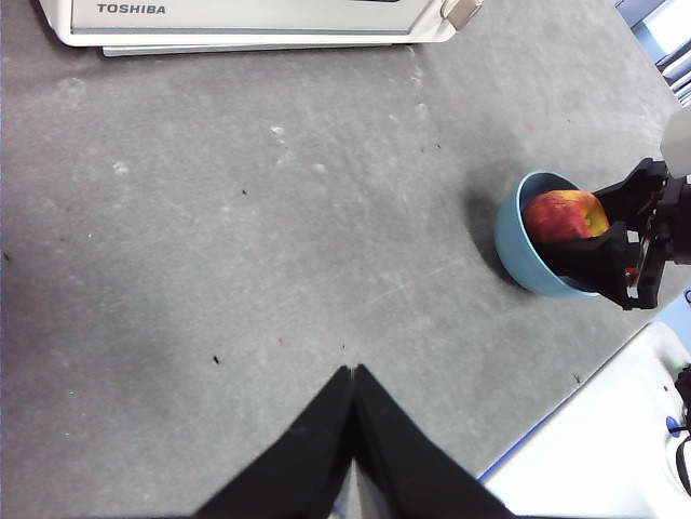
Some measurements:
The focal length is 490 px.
[request] Suppose someone at the camera is told the oven seen at column 249, row 16 is rightward of the apple seen at column 561, row 214. Were they told the truth?
[reply] no
[request] Does a push to the right in the image carry the oven seen at column 249, row 16 away from or toward the apple seen at column 561, row 214?
[reply] toward
